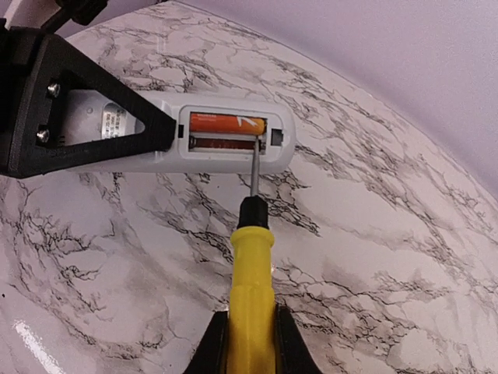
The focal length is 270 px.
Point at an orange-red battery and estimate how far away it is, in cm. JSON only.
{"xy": [203, 122], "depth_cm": 14.0}
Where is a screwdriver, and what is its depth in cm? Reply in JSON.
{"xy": [251, 313], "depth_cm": 8.4}
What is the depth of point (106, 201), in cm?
23.1
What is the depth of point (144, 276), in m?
0.20
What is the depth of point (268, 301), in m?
0.09
